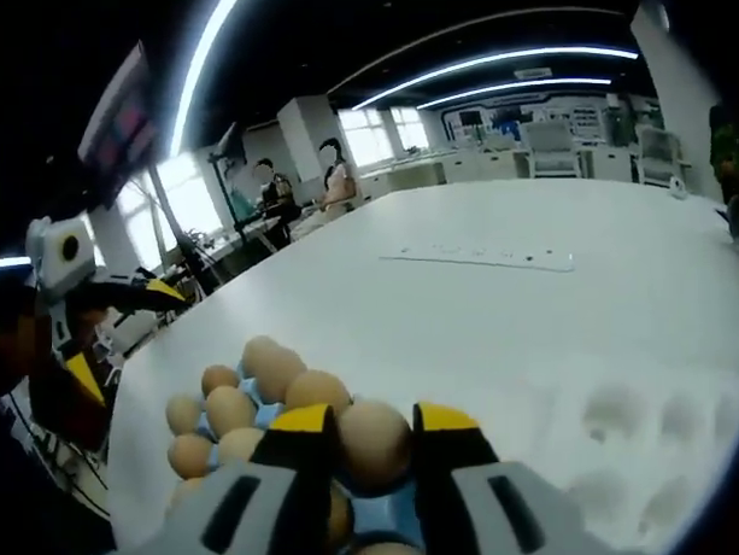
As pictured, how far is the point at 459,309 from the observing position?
234mm

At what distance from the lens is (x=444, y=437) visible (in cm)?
7.1

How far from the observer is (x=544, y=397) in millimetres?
120

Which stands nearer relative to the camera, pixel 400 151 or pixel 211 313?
pixel 211 313

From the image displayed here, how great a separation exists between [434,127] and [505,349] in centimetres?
724.3

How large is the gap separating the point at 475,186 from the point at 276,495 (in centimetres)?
84.0

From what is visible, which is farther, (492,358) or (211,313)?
(211,313)

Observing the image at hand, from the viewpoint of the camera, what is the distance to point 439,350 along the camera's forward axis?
0.20 metres

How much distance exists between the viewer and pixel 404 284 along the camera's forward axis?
1.040 feet

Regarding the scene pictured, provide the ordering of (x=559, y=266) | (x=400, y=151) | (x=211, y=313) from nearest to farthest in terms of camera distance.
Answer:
(x=559, y=266) → (x=211, y=313) → (x=400, y=151)

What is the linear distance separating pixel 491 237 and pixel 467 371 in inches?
10.22

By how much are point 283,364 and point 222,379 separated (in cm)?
6.8

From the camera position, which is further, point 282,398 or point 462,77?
point 462,77

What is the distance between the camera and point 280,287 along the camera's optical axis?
0.46m

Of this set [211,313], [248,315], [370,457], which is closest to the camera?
[370,457]

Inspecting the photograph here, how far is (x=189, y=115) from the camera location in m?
2.42

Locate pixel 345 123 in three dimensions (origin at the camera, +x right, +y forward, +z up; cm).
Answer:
(-54.4, 488.1, 342.9)

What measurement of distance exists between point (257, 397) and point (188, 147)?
507.4 cm

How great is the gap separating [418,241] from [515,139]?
8.539 feet

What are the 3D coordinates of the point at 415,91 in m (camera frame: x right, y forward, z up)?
(1.084, 4.870, 4.550)

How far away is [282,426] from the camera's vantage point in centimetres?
7.7

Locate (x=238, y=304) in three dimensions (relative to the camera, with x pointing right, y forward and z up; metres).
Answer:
(-0.264, 0.459, -0.052)

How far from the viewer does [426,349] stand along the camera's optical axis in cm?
20.3
